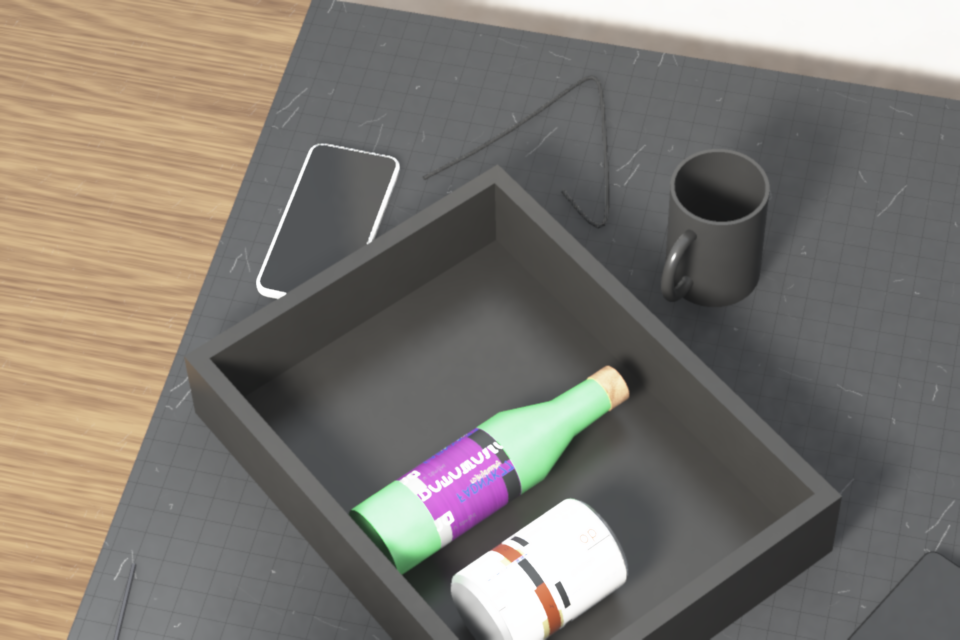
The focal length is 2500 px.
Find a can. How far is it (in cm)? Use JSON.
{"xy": [541, 576], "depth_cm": 176.3}
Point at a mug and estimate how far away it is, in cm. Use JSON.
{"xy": [711, 247], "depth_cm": 193.4}
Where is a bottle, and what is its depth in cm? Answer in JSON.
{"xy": [481, 472], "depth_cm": 183.4}
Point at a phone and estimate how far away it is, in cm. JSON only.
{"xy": [327, 215], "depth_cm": 204.8}
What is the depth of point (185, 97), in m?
3.105
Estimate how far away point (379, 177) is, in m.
2.071
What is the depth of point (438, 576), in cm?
184.8
